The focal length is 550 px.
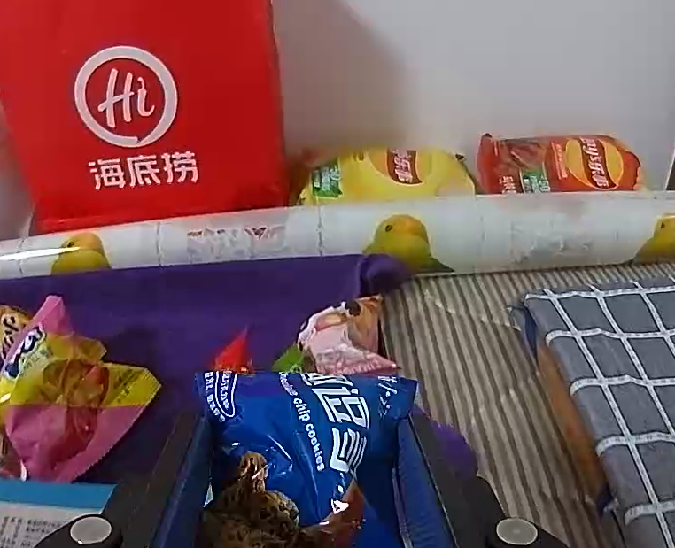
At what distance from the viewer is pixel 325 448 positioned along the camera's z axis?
0.107 meters

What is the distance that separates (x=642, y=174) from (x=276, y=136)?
36.1cm

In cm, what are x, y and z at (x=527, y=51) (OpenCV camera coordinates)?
(19.1, -22.1, 48.9)

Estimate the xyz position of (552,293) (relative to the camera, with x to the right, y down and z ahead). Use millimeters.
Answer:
(150, 13, 361)

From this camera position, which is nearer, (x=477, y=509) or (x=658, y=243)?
(x=477, y=509)

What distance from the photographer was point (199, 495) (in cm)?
9.7

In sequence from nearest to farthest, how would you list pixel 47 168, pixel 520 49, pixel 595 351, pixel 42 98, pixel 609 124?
pixel 595 351
pixel 42 98
pixel 47 168
pixel 520 49
pixel 609 124

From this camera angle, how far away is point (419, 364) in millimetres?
365

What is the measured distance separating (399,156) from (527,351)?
0.220m

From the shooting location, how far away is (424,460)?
0.323 ft

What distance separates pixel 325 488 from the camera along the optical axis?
102mm

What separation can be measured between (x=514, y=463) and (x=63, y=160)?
0.408 metres

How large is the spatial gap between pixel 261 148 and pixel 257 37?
0.295 feet

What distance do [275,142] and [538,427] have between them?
28.5 cm

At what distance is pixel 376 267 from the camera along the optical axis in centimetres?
38.5

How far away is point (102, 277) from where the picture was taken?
39.7 cm

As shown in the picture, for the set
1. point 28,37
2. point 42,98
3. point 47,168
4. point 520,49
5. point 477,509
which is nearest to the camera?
point 477,509

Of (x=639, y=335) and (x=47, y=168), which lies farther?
(x=47, y=168)

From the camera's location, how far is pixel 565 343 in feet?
1.028

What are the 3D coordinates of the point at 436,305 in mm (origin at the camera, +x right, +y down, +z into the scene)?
(76, 24, 416)

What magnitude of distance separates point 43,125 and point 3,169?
0.272 ft

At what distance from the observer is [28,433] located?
0.261 m

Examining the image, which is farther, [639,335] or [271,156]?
[271,156]
